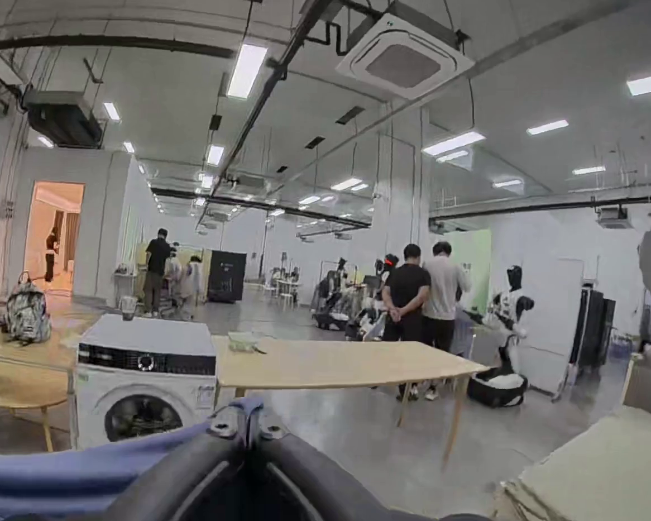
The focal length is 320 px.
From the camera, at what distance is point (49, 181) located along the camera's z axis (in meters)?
4.349

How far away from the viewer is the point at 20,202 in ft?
13.251

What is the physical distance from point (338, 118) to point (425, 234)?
3.749 meters

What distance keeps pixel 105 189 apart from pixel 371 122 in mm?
6368

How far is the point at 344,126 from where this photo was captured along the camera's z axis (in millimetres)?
8294

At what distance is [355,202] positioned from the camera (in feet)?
29.444

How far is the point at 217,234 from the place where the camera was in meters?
8.178

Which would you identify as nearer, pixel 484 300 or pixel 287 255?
pixel 484 300

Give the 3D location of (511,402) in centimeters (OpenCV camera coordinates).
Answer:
(225.2, 155.4, 312.1)

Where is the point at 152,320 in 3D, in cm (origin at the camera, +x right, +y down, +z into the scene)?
(-94.1, 33.6, 153.8)

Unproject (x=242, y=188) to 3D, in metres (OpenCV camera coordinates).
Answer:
(-2.253, -2.017, 8.434)

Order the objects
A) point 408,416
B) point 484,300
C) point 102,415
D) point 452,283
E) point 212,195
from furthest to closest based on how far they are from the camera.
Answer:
point 212,195
point 484,300
point 452,283
point 408,416
point 102,415

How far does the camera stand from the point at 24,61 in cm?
313.5

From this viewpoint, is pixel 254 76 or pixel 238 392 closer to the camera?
pixel 238 392

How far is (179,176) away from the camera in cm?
819.4

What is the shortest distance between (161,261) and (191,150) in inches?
182.72

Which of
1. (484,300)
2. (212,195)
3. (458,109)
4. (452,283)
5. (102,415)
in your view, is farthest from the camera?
(212,195)

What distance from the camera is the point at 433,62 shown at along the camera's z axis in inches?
102.64

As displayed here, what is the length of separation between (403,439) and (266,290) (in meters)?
6.261

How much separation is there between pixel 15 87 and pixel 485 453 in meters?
7.745

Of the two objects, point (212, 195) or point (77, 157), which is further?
point (212, 195)

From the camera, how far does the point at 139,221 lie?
22.061ft

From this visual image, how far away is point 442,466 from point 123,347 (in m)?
2.238
